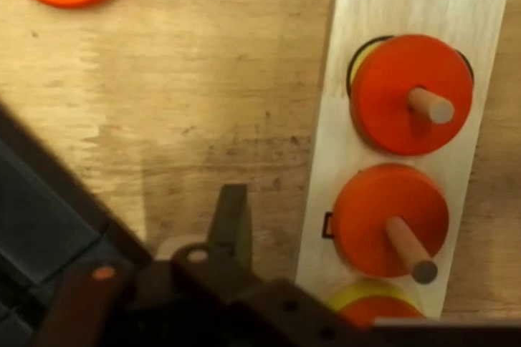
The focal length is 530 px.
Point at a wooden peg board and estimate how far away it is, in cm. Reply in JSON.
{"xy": [395, 1], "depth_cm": 16.0}
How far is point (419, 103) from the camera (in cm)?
14.6
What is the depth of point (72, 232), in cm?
16.0
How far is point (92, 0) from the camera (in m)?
0.15
